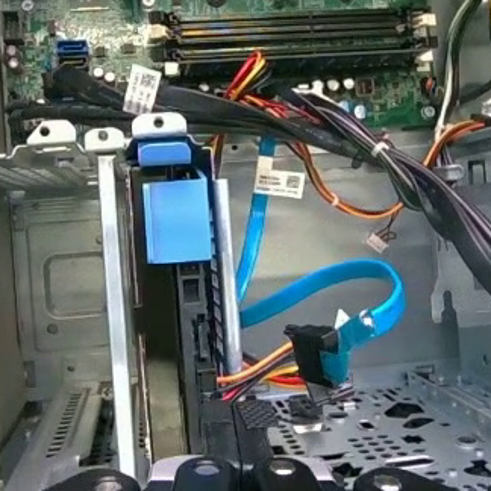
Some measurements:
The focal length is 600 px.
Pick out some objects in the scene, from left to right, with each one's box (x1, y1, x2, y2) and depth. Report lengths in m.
blue plastic latch: [138, 139, 191, 167]; 0.189 m
blue plastic latch: [142, 179, 212, 264]; 0.193 m

